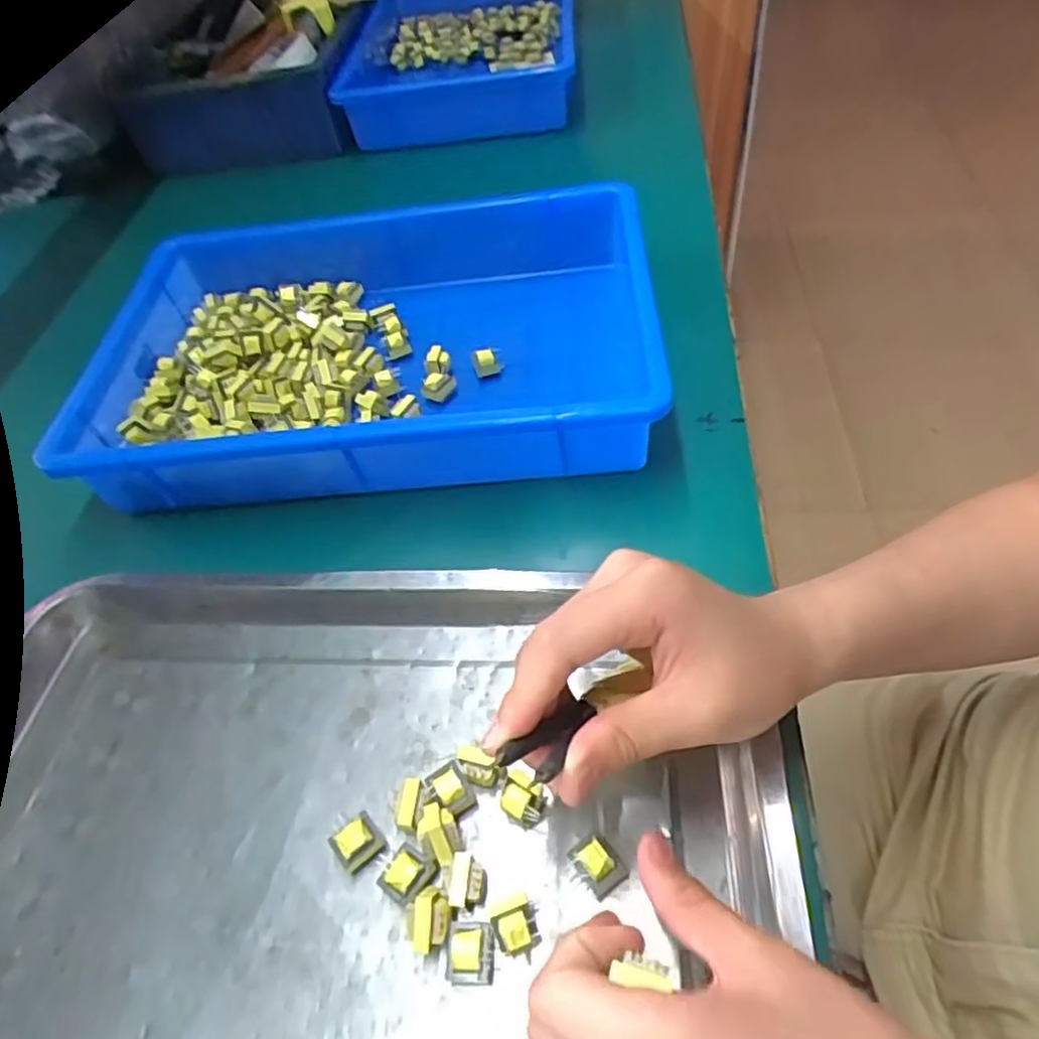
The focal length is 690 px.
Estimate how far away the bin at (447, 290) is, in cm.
47.5
